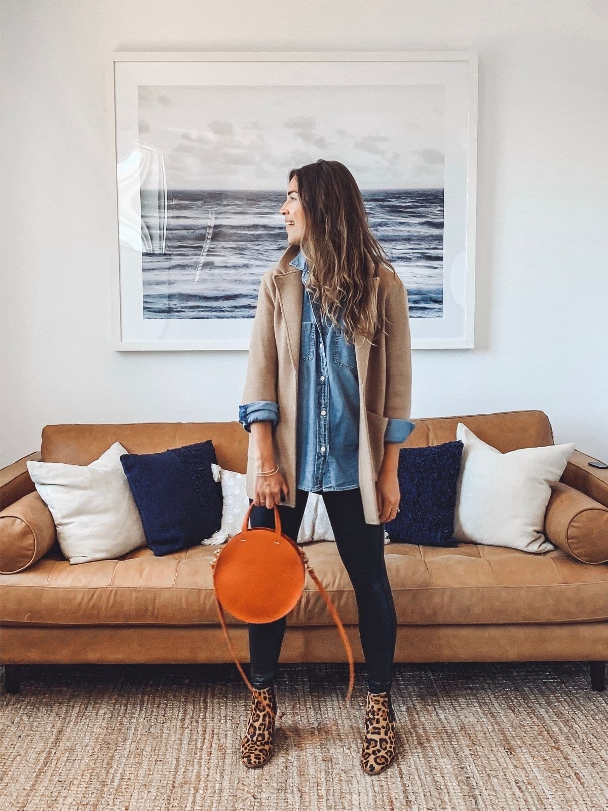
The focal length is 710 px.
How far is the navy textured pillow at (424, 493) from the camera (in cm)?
231.6
